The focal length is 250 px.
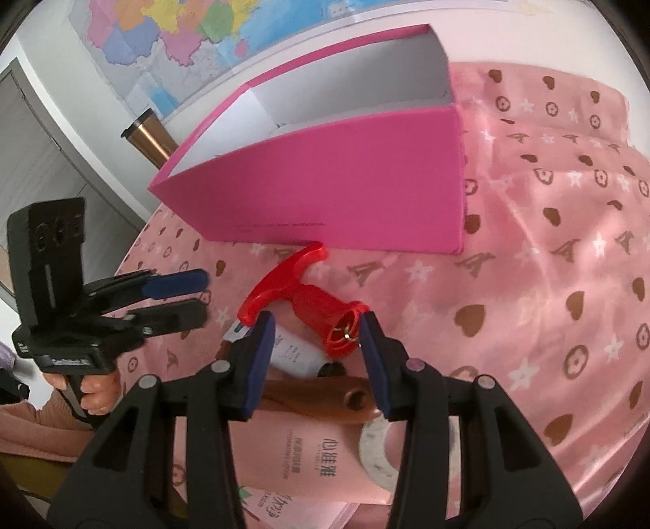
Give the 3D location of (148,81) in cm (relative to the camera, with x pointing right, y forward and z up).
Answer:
(-41.6, 40.4, 43.6)

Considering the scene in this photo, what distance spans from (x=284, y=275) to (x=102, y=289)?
157 millimetres

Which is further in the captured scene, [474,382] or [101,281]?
[101,281]

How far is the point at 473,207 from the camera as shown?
0.532ft

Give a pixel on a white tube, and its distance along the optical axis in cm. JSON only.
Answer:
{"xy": [295, 352], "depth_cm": 13.9}

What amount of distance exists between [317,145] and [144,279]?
0.552 feet

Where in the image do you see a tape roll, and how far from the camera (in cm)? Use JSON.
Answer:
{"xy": [376, 456], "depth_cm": 8.6}

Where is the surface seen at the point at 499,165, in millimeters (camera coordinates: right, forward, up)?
(164, 168, 80)

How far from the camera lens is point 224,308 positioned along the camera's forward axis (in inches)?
8.58

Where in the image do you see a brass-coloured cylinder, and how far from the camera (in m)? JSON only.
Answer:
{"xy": [150, 138], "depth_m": 0.388}

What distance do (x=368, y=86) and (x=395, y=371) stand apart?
337 mm

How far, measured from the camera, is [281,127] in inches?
15.06

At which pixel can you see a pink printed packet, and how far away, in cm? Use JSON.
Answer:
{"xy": [309, 452], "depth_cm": 9.6}

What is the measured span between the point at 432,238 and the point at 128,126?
0.957 m

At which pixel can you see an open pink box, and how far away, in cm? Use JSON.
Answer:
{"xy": [345, 191], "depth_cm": 13.7}

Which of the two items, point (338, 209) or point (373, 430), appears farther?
point (338, 209)

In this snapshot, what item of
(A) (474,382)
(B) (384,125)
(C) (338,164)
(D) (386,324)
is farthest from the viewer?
(D) (386,324)

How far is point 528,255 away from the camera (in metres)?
0.116

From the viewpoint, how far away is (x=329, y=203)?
15.2 cm

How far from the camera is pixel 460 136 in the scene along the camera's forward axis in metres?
0.080

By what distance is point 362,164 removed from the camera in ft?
0.375

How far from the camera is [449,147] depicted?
86 mm
